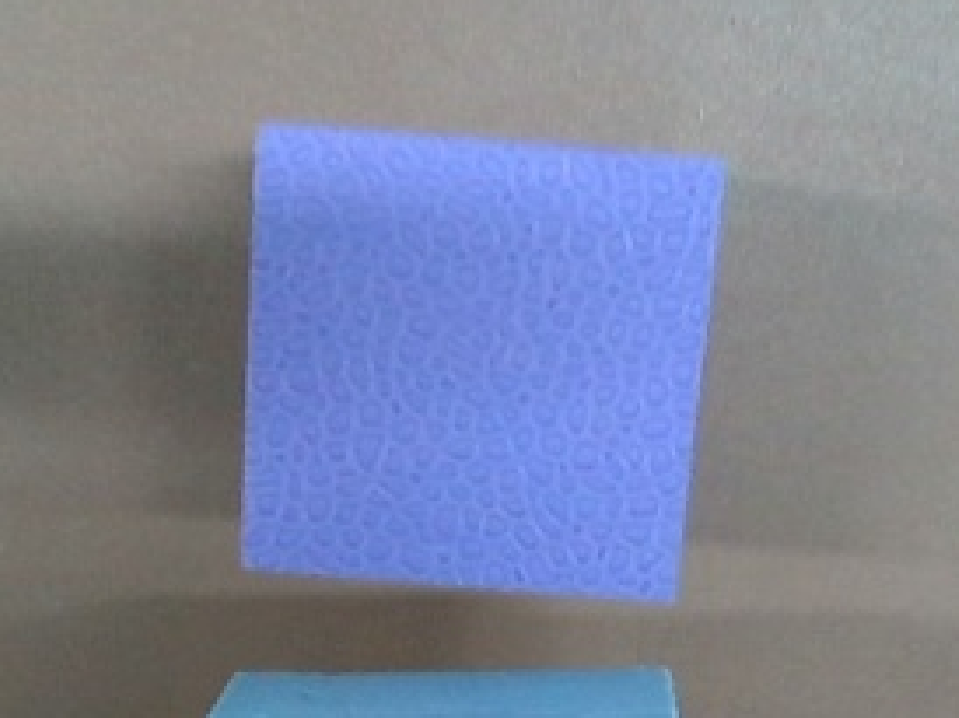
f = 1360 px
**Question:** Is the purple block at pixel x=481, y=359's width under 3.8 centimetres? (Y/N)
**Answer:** N.

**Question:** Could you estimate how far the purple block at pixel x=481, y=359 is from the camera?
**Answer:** 17.2 centimetres.

